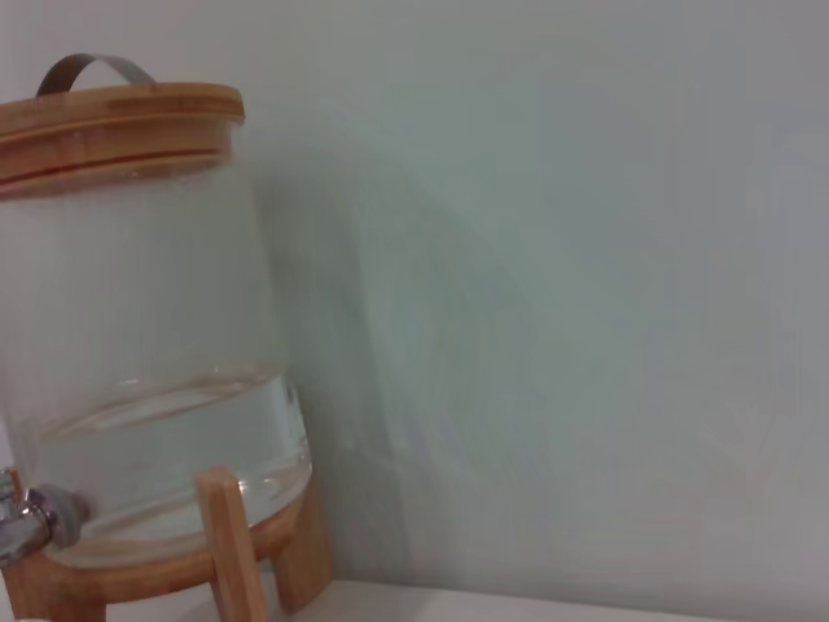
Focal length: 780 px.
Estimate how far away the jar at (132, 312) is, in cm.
39.5
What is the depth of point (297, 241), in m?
0.518
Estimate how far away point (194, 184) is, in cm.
38.6
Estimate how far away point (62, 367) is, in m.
0.370
